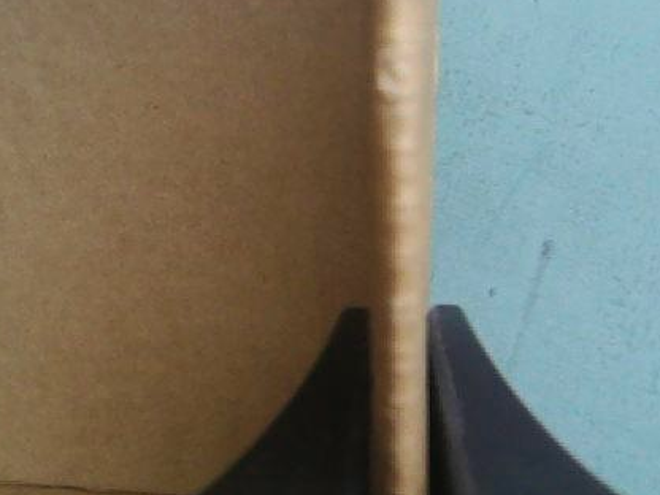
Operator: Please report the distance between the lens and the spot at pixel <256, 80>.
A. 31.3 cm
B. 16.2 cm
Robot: B
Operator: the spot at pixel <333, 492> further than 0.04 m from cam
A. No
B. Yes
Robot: B
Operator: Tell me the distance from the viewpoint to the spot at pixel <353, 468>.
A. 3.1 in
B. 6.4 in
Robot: A
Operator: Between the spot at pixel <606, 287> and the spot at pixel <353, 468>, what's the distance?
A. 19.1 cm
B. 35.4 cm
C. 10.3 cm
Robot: B
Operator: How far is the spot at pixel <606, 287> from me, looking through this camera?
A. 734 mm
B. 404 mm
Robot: B
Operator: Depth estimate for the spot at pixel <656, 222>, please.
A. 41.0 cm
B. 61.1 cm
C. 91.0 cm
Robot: A
